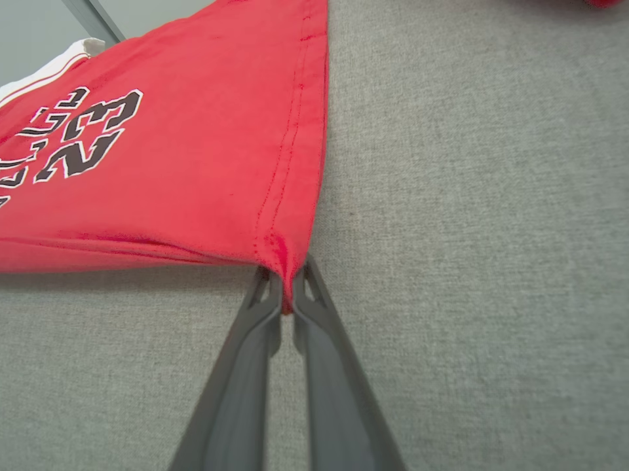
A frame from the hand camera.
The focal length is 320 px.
[request] Point 510,50 vs point 156,394: how much deeper into the scene is the first (mm)? No need to be exact. Number only.
[reply] 25
[request] how far away is point 582,154 from the camera in this shot
(Unit: mm) No need to be exact. Number only.
[reply] 124
[request] How do point 387,123 and point 158,426 compare, which is closer to the camera?
[reply] point 158,426
[request] Point 626,27 — depth (mm)? No need to be exact. Number only.
[reply] 148
[request] What's the distance from my viewpoint to point 395,224 (mm)? No need to be exact. Number only.
[reply] 130
